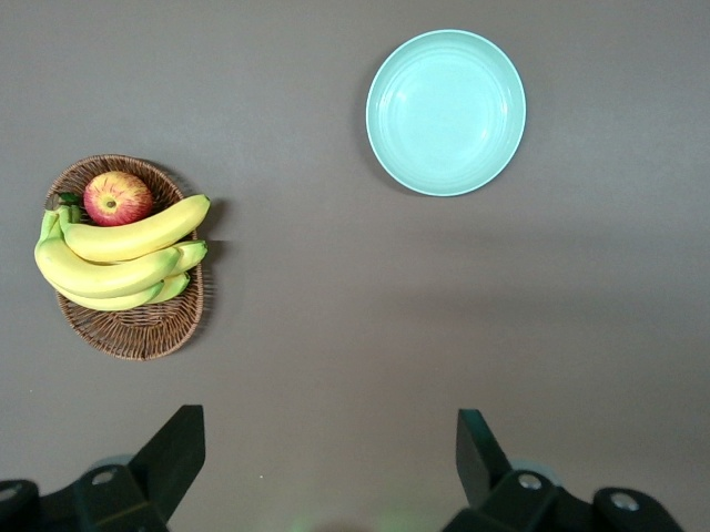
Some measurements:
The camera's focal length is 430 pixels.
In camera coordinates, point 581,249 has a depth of 23.2 in.
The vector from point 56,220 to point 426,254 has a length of 18.6 in.
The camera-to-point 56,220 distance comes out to 20.7 in.
